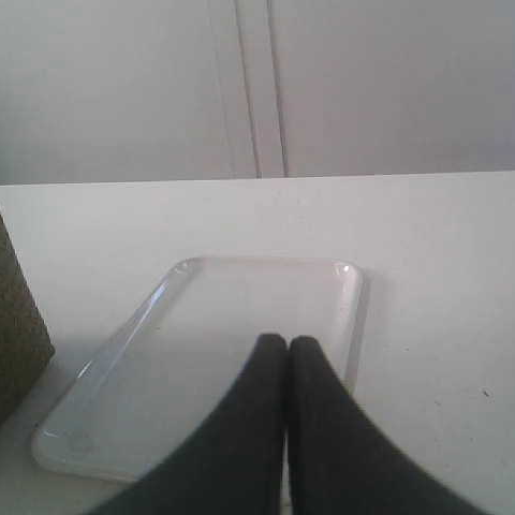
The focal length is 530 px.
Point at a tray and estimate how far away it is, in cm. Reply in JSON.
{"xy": [214, 354], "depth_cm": 41.9}
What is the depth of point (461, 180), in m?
0.664
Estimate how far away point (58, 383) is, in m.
0.413
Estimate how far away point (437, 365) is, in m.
0.378
